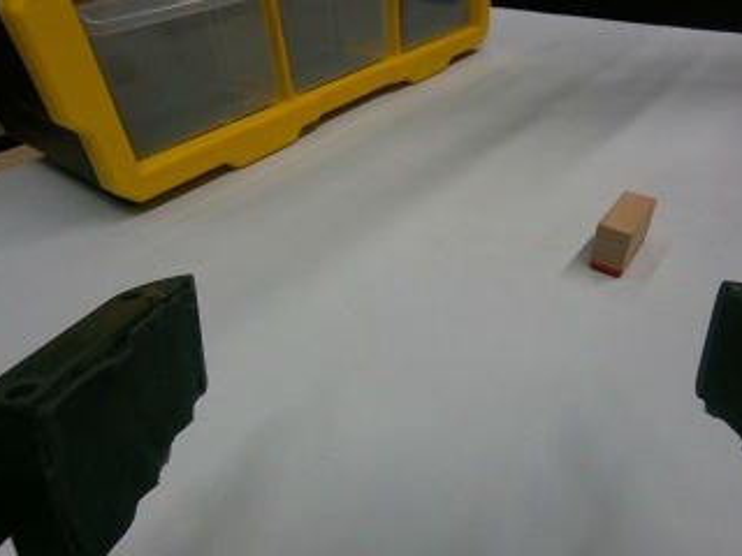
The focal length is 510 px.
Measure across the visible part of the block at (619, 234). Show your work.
True span ≈ 4.0 cm
Edges: (607, 272), (634, 193)
Apparent span = sqrt((634 - 607)^2 + (272 - 193)^2) = 83 px
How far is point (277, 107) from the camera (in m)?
0.342
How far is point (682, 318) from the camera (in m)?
0.207
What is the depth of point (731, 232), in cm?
25.2
